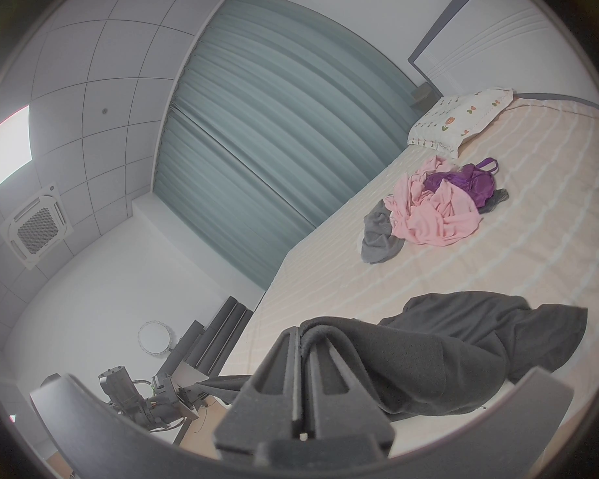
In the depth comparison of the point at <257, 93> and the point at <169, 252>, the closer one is the point at <257, 93>.
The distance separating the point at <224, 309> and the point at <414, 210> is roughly 2.69 meters.
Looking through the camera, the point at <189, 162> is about 1.92 meters away.
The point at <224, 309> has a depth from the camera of 2.35 meters.
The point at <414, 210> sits 0.43 meters from the camera.
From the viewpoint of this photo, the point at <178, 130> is 1.69 meters away.
